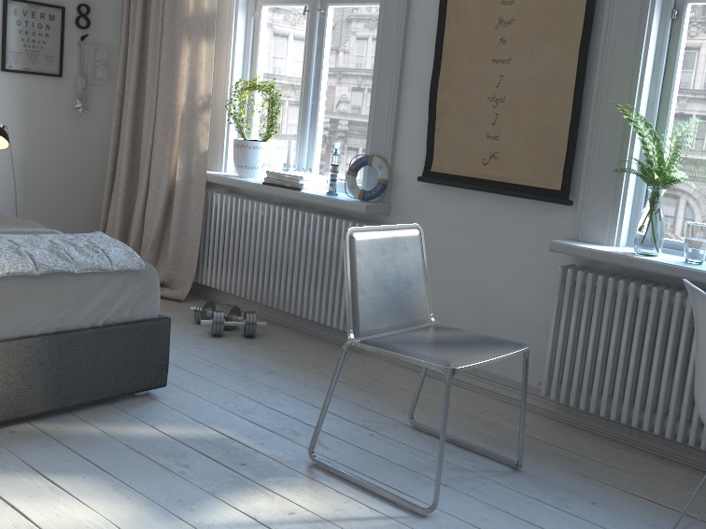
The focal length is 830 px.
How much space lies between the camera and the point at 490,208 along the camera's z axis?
363 cm

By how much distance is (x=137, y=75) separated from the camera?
15.9 feet

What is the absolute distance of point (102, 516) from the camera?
7.67 feet

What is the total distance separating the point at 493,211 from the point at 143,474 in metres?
1.85

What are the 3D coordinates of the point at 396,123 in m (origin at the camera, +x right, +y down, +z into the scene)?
(0.21, -0.67, 3.93)

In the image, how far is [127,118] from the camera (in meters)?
4.87

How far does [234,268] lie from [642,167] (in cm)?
236

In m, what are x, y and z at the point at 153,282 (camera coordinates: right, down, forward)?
(-0.76, 0.07, 3.18)

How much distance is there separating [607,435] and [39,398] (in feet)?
7.00

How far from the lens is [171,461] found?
2.72m

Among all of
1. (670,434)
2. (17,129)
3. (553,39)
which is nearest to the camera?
(670,434)

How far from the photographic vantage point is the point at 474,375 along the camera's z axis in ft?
12.2

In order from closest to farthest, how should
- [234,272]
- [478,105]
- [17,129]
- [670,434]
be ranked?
1. [670,434]
2. [478,105]
3. [234,272]
4. [17,129]

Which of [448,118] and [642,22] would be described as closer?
[642,22]

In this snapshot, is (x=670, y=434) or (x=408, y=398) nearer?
(x=670, y=434)

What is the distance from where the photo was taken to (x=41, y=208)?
511cm

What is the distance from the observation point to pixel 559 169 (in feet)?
11.0

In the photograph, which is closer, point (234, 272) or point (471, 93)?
point (471, 93)

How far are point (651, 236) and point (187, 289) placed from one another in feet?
8.83

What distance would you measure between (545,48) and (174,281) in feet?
8.38

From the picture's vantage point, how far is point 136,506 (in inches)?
94.9

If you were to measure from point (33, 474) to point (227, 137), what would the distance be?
263cm

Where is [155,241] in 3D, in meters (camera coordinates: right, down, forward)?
(-1.13, -0.13, 4.76)
